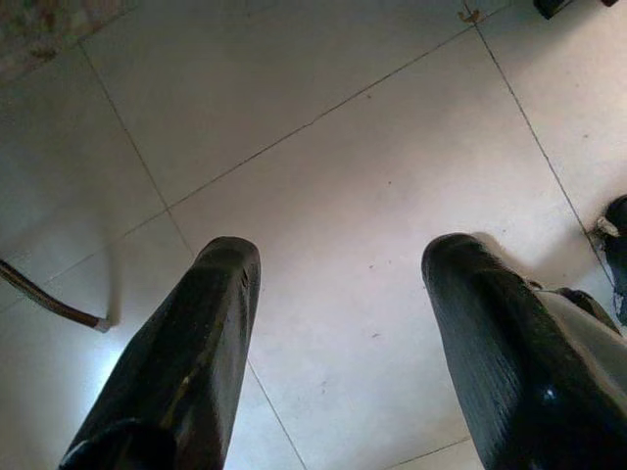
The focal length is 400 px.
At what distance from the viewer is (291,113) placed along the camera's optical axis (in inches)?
24.31

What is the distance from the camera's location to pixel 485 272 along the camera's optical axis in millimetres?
76

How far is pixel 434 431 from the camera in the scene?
2.059ft

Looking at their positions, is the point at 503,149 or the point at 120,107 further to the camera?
the point at 120,107

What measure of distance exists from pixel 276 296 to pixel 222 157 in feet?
0.791

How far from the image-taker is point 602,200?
1.825 feet

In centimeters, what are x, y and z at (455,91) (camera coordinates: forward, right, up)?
(57.7, 20.1, 20.9)

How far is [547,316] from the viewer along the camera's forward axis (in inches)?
2.49

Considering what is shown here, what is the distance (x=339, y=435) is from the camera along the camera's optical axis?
0.657 metres

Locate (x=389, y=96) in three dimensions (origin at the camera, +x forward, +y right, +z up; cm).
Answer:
(59.2, 10.8, 20.6)

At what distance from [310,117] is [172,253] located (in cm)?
31.8

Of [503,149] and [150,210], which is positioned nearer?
[503,149]

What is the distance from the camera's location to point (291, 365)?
66.0cm

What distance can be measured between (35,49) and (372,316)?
748 millimetres

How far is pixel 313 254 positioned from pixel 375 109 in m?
0.240

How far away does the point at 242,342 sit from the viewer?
0.277ft

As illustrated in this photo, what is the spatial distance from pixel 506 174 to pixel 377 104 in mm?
215

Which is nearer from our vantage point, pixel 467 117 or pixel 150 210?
pixel 467 117

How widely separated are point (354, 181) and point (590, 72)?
35.6cm

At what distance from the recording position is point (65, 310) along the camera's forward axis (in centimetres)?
63.8

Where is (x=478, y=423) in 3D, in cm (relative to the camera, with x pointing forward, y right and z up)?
(7.5, 3.0, -3.5)
